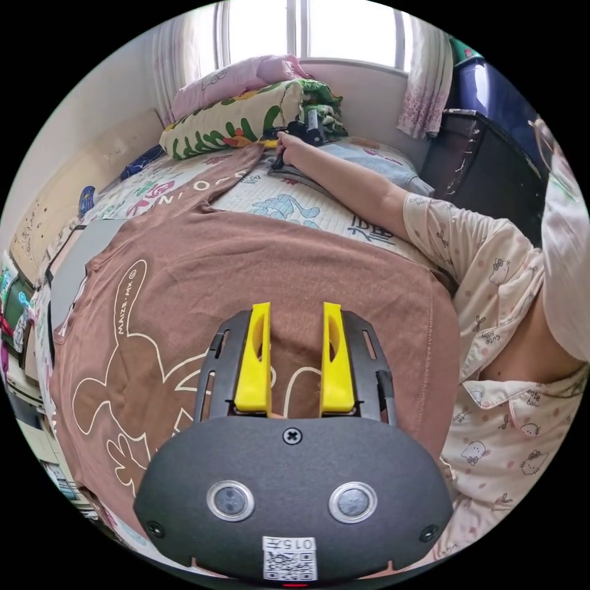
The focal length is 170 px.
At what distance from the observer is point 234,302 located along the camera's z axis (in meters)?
0.321

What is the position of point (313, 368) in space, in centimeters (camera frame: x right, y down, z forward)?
(2.5, 10.9, 27.2)

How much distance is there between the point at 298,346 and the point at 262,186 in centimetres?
65.2

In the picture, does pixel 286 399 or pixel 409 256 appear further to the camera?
pixel 409 256

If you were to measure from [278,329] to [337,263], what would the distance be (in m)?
0.202

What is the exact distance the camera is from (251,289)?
13.35 inches

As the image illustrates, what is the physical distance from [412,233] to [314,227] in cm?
29.5

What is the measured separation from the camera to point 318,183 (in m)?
0.585

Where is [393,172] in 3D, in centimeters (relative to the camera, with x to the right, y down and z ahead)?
(44.6, -60.1, 59.8)

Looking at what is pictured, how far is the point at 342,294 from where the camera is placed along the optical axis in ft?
1.122

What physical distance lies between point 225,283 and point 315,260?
204 mm

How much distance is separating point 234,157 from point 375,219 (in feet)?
3.411

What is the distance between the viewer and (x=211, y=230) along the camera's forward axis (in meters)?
0.426

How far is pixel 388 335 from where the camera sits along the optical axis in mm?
301

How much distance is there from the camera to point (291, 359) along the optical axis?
0.908 ft

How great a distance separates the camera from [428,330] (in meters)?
0.303

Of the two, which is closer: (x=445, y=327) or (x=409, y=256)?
(x=445, y=327)

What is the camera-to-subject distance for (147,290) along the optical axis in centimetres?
33.6

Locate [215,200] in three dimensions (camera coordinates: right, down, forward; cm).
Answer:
(-32.4, -39.6, 56.7)

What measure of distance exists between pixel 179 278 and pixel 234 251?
0.148 meters

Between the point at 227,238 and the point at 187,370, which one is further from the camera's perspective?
the point at 227,238
